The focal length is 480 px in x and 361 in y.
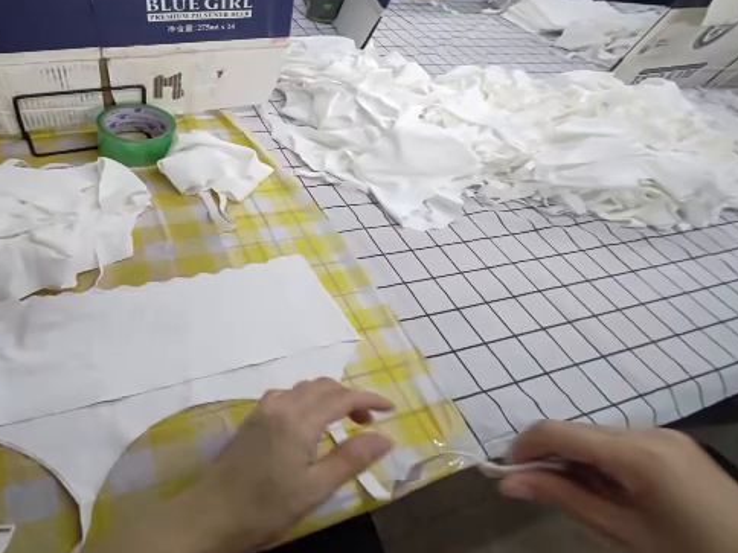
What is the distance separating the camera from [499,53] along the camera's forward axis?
3.586ft

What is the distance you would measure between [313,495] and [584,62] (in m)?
1.315

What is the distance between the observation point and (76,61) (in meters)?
0.418

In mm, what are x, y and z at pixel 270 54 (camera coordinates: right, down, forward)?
(-121, -382, 550)

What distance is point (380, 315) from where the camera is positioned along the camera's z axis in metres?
0.522

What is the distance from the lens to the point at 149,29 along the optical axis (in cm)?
43.0

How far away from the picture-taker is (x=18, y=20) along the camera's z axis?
1.143 feet

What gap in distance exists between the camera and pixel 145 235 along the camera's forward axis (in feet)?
1.574

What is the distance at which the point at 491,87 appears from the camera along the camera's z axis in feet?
2.425

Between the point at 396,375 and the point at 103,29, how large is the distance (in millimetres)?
551

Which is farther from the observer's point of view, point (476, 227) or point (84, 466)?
point (476, 227)

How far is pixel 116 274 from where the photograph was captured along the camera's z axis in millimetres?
440

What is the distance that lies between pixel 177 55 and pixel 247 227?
0.289 meters

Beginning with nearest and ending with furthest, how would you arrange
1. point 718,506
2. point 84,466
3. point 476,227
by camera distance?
point 718,506, point 84,466, point 476,227

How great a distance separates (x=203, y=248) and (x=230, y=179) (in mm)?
120

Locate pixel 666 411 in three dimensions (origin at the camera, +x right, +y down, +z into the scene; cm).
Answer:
(26.9, 15.8, 60.1)

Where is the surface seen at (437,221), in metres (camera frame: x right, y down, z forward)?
(0.079, -0.096, 0.640)

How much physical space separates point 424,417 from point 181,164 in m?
0.408

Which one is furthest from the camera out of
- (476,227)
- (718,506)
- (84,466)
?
(476,227)

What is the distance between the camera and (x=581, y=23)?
1.223 meters

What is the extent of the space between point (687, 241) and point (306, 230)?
55.5 cm
